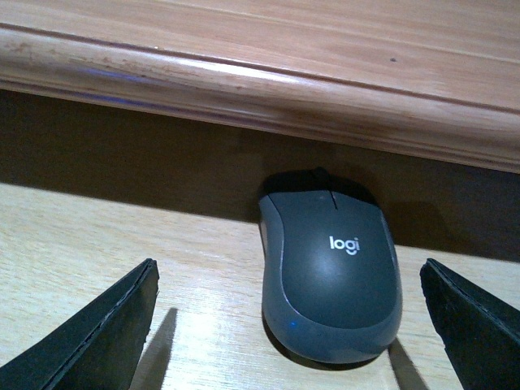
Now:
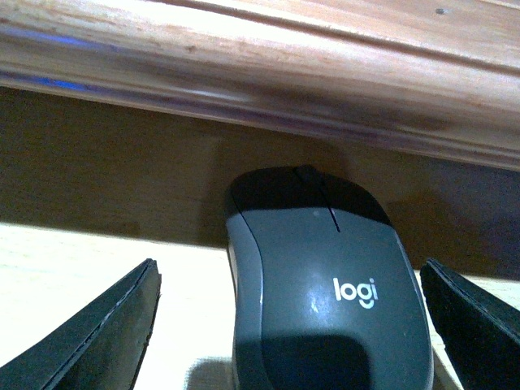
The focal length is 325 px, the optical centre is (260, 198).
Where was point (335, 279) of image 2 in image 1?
[330, 236]
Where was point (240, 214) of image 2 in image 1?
[267, 196]
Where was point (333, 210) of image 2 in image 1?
[333, 193]
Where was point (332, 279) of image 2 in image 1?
[329, 236]
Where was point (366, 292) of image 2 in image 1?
[351, 245]
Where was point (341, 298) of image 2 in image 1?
[334, 248]
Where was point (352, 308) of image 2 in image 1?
[341, 254]
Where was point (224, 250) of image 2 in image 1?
[257, 225]
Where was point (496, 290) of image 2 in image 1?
[471, 265]
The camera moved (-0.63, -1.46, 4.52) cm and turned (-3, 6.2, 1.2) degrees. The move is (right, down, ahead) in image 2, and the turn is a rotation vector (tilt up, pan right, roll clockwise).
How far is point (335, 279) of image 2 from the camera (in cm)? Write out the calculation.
Match in image 1: (330, 236)
Lens distortion: small
Without the rotation = (330, 236) rotated by (3, -6.2, -1.2) degrees = (294, 217)
Shift in y = 217 - 279 = -62 px
Pixels from centre = 217 - 198 = 19 px
Depth = (focal length * move down - pixels from centre * move ahead) / shift = (325 * (-1.46) - 19 * 4.52) / (-62) = (-474.5 - 85.88) / (-62) = -560.38 / (-62) = 9.0 cm
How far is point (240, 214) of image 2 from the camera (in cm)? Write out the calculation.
Match in image 1: (267, 196)
Lens distortion: small
Without the rotation = (267, 196) rotated by (3, -6.2, -1.2) degrees = (232, 179)
Shift in y = 179 - 214 = -35 px
Pixels from centre = 179 - 198 = -19 px
Depth = (focal length * move down - pixels from centre * move ahead) / shift = (325 * (-1.46) - (-19) * 4.52) / (-35) = (-474.5 - (-85.88)) / (-35) = -388.62 / (-35) = 11.1 cm
